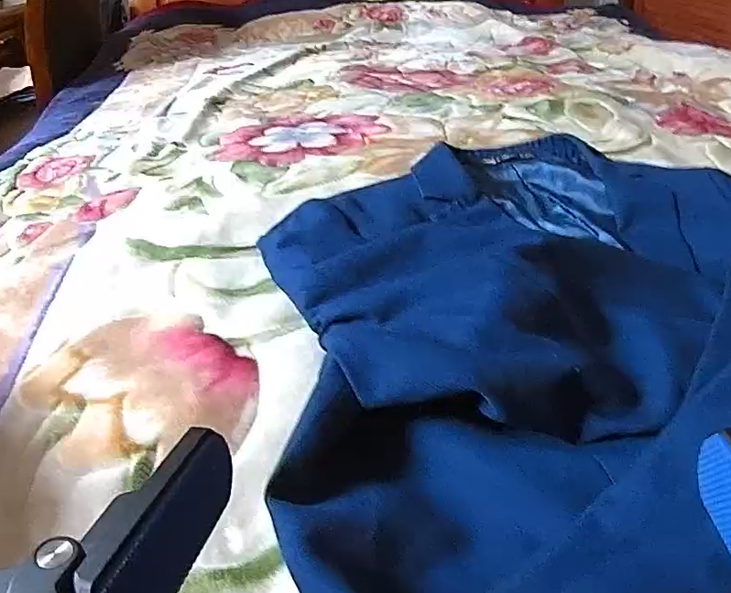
**distance camera the floral bedspread at (x=129, y=305)**
362 millimetres

**What's the camera depth reading for the spot at (x=240, y=50)?**
1145 millimetres

**Distance from camera to the dark blue jacket at (x=569, y=361): does it exceed 300 millimetres?**
no

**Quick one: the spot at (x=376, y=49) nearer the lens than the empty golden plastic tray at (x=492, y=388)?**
There isn't an empty golden plastic tray in this view.

